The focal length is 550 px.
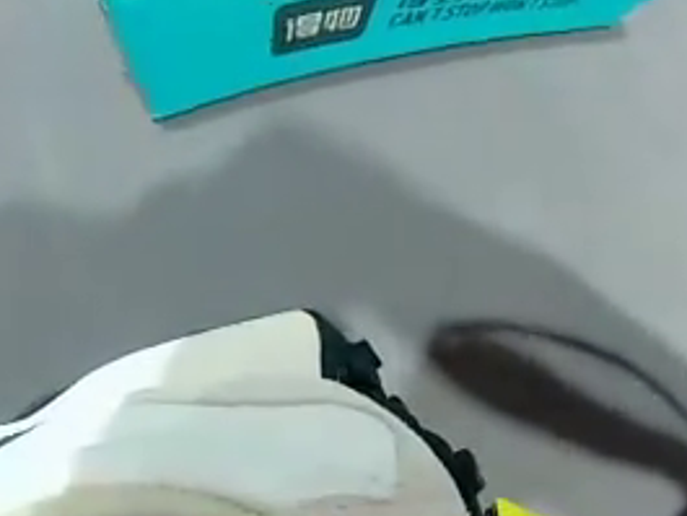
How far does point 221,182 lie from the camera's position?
0.336 m

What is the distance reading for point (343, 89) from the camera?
1.163ft

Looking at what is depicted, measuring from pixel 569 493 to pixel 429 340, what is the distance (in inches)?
6.05

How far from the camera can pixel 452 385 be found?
0.339 metres

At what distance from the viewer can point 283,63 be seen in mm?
317

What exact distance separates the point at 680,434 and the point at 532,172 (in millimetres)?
240

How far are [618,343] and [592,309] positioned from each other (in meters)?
0.034

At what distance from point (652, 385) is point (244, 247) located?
0.309 meters

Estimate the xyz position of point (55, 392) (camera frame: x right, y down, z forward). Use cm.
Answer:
(-18.3, 7.7, 30.3)

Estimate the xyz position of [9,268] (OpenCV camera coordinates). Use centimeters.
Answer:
(-21.8, 0.1, 30.9)

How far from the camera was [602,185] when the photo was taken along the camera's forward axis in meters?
0.376

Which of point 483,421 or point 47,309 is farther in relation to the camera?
point 483,421

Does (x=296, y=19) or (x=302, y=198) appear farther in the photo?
(x=302, y=198)

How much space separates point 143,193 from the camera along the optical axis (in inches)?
12.91

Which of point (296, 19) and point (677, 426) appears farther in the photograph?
point (677, 426)

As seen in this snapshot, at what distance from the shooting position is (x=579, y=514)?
0.338 metres

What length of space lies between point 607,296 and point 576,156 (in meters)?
0.107

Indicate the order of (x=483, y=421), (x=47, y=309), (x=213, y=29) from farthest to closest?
(x=483, y=421)
(x=47, y=309)
(x=213, y=29)

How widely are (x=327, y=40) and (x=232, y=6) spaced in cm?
8.0

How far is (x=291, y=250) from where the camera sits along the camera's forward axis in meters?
0.336

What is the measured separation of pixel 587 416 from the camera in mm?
349

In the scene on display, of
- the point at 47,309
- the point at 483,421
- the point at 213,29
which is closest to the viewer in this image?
the point at 213,29

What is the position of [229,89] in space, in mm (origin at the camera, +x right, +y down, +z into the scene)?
(-73, -104, 326)
